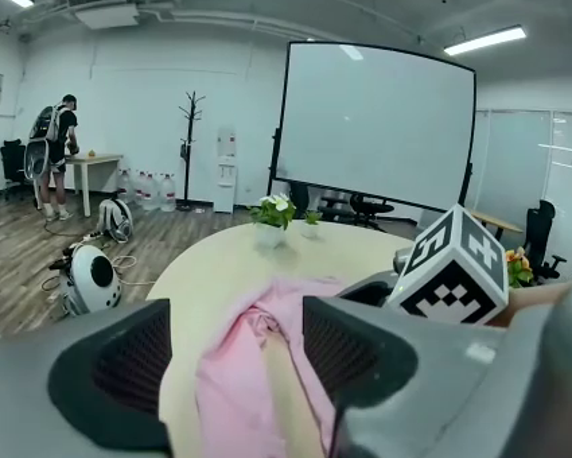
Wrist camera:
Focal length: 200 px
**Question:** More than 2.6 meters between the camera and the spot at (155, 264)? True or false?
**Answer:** false

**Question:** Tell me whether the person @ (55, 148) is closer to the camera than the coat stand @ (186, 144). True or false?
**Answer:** true

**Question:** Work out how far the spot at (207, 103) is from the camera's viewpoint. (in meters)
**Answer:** around 2.46 meters

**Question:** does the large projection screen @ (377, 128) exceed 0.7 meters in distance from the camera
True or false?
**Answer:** true

